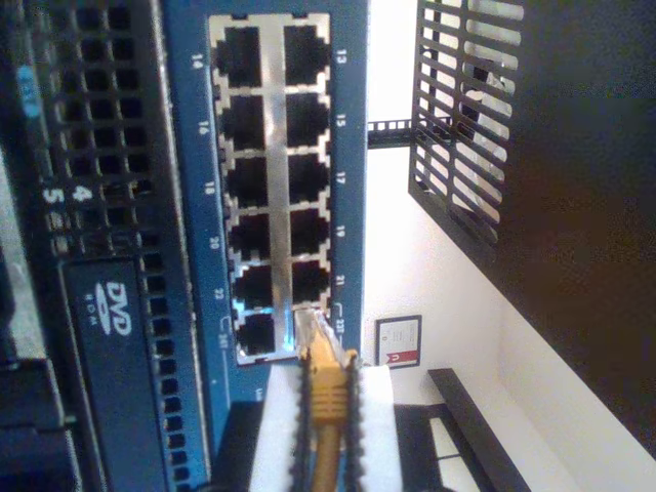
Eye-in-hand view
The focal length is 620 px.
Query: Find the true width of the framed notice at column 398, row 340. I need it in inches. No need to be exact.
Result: Around 11 inches
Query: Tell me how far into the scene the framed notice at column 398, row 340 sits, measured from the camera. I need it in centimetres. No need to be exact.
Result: Around 395 centimetres
